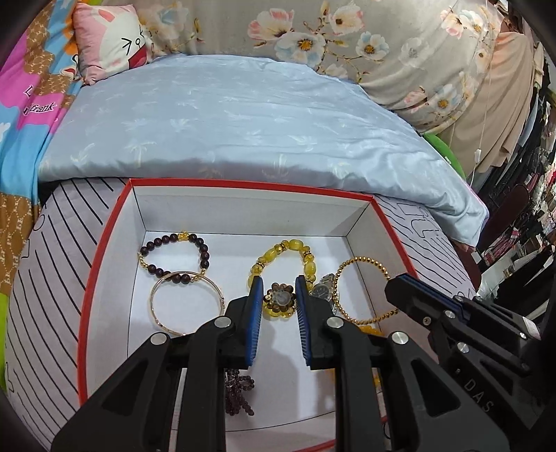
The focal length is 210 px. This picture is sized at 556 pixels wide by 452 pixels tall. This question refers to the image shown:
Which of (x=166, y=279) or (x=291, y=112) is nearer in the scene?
(x=166, y=279)

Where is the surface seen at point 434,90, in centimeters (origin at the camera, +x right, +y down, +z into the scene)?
(81.0, -70.2, 71.5)

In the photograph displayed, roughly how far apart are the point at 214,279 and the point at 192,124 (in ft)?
0.741

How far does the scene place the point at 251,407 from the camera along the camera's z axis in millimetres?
110

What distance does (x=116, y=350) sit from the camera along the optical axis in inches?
3.74

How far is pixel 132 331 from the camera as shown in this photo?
12.2 cm

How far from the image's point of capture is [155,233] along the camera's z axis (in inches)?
7.28

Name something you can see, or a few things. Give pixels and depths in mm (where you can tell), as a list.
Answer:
- gold bangle (187,299)
- flower-shaped brooch (279,298)
- small watch (323,289): 180 mm
- red box (104,243): 104 mm
- flowered cover (347,42)
- light blue quilt (243,132): 284 mm

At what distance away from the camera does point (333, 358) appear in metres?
0.065

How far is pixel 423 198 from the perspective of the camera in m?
0.353

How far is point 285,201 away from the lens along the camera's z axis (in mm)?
189

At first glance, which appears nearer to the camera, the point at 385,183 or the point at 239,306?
the point at 239,306

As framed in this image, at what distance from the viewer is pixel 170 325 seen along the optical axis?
13.7 cm

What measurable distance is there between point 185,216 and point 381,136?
0.517 m

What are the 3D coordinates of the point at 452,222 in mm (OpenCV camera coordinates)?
(420, -9, 388)

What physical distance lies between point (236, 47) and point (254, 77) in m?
0.333

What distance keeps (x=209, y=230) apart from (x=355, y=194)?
0.146 metres

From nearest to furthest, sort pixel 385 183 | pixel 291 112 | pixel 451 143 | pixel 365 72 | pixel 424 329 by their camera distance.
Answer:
pixel 424 329 < pixel 385 183 < pixel 291 112 < pixel 365 72 < pixel 451 143
